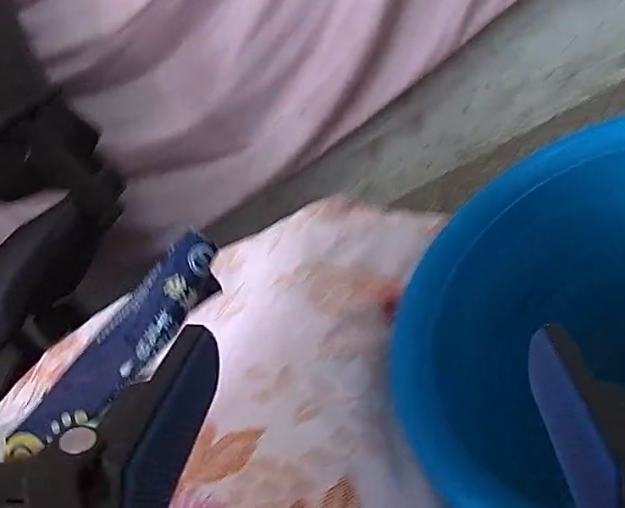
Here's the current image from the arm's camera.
Estimate depth: the spot at pixel (x=370, y=378).
A. 25.5 centimetres
B. 12.7 centimetres

A

Estimate depth: the spot at pixel (x=310, y=344).
A. 51.9 centimetres
B. 101.6 centimetres
C. 26.5 centimetres
D. 13.6 centimetres

C

Estimate depth: the spot at pixel (x=466, y=193).
A. 111.4 centimetres
B. 224.3 centimetres
C. 158.1 centimetres
D. 318.2 centimetres

A

Estimate depth: the spot at pixel (x=221, y=127).
A. 361.9 centimetres
B. 662.7 centimetres
C. 197.6 centimetres
D. 107.9 centimetres

D

Estimate depth: the spot at pixel (x=624, y=369).
A. 38.2 centimetres
B. 97.3 centimetres
C. 61.0 centimetres

A

Estimate depth: the spot at pixel (x=67, y=8).
A. 63.7 centimetres
B. 94.3 centimetres

B

